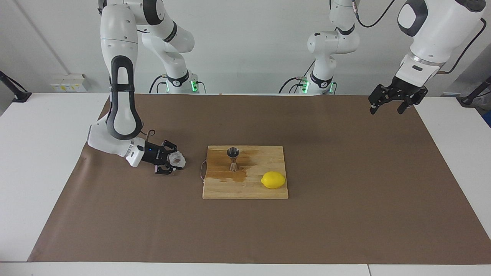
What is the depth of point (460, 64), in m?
1.86
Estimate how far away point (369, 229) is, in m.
0.85
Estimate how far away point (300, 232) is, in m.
0.84
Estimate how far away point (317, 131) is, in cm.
111.2
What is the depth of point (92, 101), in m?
1.21
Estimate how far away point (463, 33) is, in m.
0.50
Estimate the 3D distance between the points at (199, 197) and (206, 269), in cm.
25.1
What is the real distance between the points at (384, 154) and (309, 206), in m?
0.44
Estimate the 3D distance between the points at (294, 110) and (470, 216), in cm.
80.0
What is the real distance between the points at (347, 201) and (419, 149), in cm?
45.8
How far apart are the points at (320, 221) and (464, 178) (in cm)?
66.3
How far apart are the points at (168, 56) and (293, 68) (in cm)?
105.0
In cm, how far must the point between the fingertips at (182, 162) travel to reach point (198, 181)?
11.5
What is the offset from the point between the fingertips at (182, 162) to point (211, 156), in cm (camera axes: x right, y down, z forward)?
12.1, -2.4, 0.4
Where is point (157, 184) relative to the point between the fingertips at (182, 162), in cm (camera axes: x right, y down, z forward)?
-8.6, 8.0, -5.7
